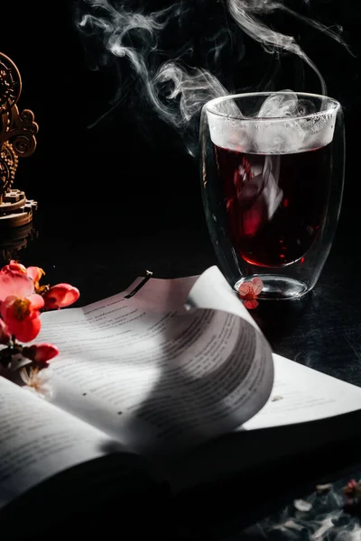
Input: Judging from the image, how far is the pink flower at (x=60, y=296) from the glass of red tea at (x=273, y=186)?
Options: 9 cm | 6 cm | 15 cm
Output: 15 cm
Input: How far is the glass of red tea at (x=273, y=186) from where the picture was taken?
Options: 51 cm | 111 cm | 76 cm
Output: 76 cm
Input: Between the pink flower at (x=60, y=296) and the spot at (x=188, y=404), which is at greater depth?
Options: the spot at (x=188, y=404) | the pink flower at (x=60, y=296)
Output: the pink flower at (x=60, y=296)
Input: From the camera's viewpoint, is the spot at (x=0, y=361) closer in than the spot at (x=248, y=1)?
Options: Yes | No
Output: Yes
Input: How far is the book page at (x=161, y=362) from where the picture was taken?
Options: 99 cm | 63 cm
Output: 63 cm
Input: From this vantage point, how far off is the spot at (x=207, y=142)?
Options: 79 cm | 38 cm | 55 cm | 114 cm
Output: 79 cm
